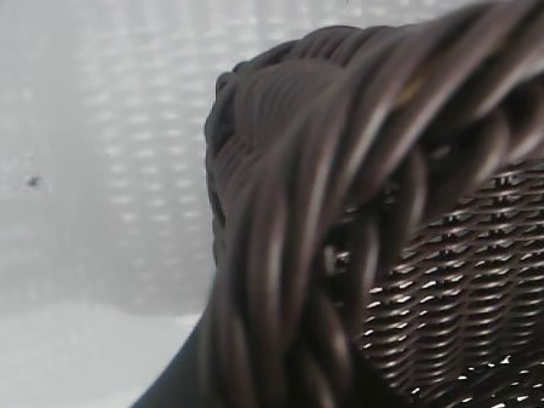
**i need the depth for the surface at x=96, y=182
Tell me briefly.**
It's 9 inches away.

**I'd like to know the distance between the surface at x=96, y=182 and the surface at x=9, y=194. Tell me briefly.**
Approximately 1 inch.

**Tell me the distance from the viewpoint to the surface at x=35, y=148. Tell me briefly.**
9 inches.

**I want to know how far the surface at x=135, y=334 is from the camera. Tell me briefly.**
Roughly 10 inches.

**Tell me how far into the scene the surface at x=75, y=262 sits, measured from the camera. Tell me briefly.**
Its depth is about 9 inches.

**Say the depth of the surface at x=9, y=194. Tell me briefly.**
9 inches.

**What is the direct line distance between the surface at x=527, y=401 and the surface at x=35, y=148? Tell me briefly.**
Somewhere around 8 inches.

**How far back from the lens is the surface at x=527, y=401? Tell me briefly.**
9 inches.

